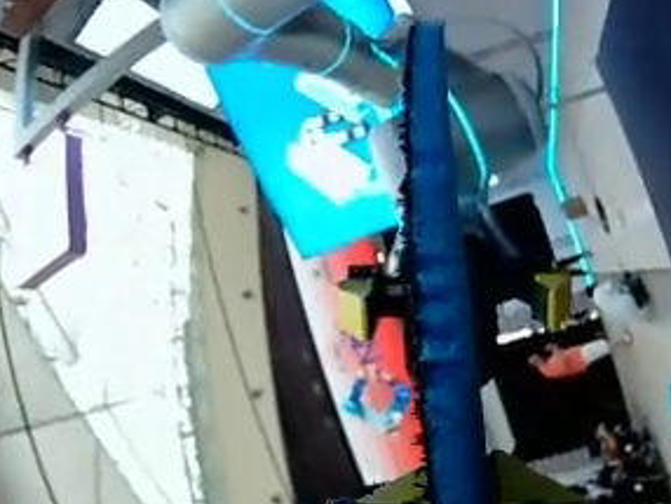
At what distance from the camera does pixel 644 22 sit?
1.870 ft

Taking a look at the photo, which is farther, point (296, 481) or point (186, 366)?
point (296, 481)

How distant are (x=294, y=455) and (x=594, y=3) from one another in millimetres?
6393

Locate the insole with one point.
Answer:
[442,275]

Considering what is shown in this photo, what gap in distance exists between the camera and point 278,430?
6442mm

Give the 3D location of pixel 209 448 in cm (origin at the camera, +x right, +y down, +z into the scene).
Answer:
(-162.8, 229.1, 555.0)

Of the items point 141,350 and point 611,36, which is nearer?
point 611,36

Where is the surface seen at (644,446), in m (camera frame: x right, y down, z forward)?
(4.437, 2.992, 5.953)

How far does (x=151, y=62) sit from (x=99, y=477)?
3.741 m

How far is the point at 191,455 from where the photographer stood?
5.292 m

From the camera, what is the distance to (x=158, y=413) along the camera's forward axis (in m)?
5.074

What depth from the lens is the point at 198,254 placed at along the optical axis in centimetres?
599.2

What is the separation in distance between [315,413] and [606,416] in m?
4.620

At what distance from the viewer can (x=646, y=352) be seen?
492.4 cm

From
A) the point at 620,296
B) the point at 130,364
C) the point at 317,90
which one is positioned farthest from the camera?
the point at 620,296

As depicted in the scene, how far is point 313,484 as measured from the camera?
6.671 m

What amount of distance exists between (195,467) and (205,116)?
13.199 ft

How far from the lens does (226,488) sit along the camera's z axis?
558.6 centimetres
